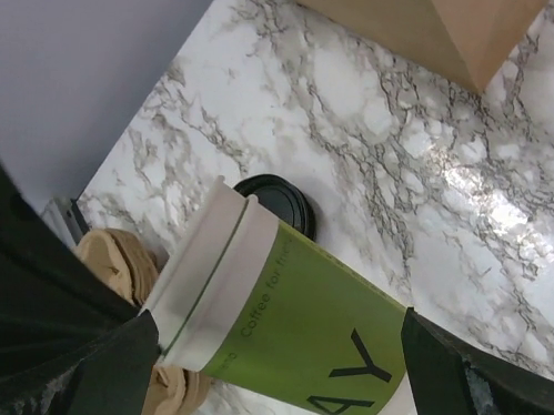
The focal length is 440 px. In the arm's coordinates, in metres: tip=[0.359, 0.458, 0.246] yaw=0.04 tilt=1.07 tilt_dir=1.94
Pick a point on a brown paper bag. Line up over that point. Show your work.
Brown paper bag: at (462, 39)
Going straight down, the gripper lands at: (326, 321)
Error right in the picture ≈ 0.046 m
Error up in the picture ≈ 0.164 m
Picture right, in the arm's axes = (cos(yaw), sin(yaw)) = (cos(0.04), sin(0.04)) = (0.999, 0.040)
Picture up, in the arm's axes = (-sin(yaw), cos(yaw)) = (-0.040, 0.999)
Move = error right * picture right + error up * picture up = 0.046 * (0.999, 0.040) + 0.164 * (-0.040, 0.999) = (0.039, 0.166) m
Target = tip + move = (0.359, 0.458) + (0.039, 0.166) = (0.398, 0.624) m
Length of the move = sqrt(0.039^2 + 0.166^2) = 0.171 m
Lined up before the move (within 0.02 m)? 0.171 >= 0.02, so no
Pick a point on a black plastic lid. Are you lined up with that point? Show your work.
Black plastic lid: at (277, 194)
Going straight down, the gripper lands at: (326, 321)
Error right in the picture ≈ -0.125 m
Error up in the picture ≈ 0.108 m
Picture right, in the arm's axes = (cos(yaw), sin(yaw)) = (cos(0.04), sin(0.04)) = (0.999, 0.040)
Picture up, in the arm's axes = (-sin(yaw), cos(yaw)) = (-0.040, 0.999)
Move = error right * picture right + error up * picture up = -0.125 * (0.999, 0.040) + 0.108 * (-0.040, 0.999) = (-0.129, 0.103) m
Target = tip + move = (0.359, 0.458) + (-0.129, 0.103) = (0.230, 0.561) m
Length of the move = sqrt((-0.129)^2 + 0.103^2) = 0.165 m
Lined up (within 0.02 m)? 0.165 >= 0.02, so no
